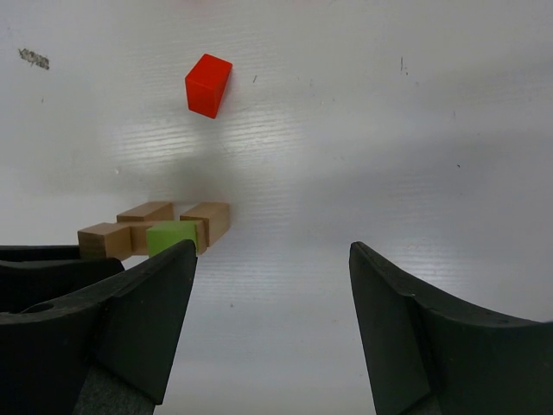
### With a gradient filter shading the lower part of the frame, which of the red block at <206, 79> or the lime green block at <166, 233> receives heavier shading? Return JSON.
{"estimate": "the lime green block"}

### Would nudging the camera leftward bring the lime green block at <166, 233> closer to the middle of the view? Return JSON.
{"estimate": "yes"}

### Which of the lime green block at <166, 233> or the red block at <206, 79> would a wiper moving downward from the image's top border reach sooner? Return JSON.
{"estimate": "the red block"}

